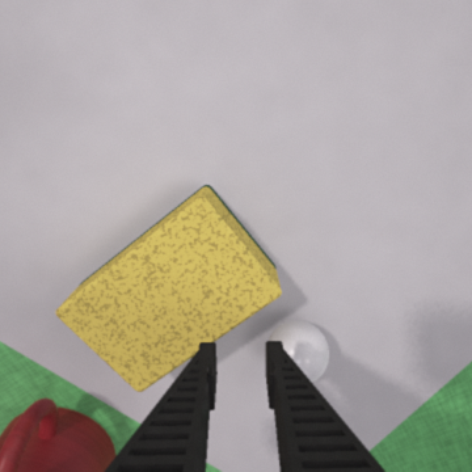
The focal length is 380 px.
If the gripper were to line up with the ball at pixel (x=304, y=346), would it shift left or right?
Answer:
right
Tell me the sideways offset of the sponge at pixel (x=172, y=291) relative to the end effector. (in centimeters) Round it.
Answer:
Estimate: 3 centimeters left.
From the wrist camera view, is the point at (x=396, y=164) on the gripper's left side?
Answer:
no
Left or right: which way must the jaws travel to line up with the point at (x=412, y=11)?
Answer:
Looks like right.
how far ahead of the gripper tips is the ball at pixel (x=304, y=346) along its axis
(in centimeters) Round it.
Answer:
Still 3 centimeters.
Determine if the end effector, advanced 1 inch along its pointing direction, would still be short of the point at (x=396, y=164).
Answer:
yes
